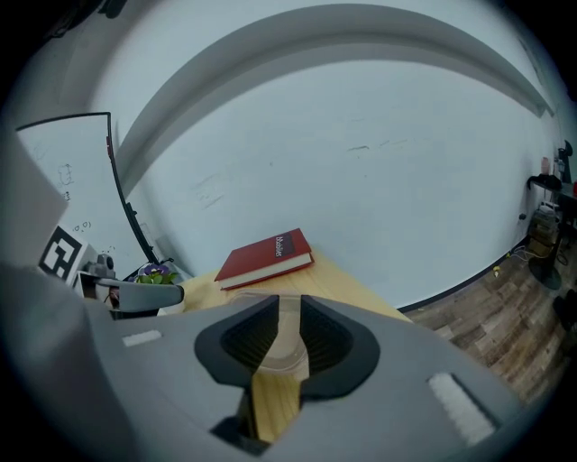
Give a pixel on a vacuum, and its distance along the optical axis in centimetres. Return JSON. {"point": null, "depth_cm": null}
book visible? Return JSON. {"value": true}
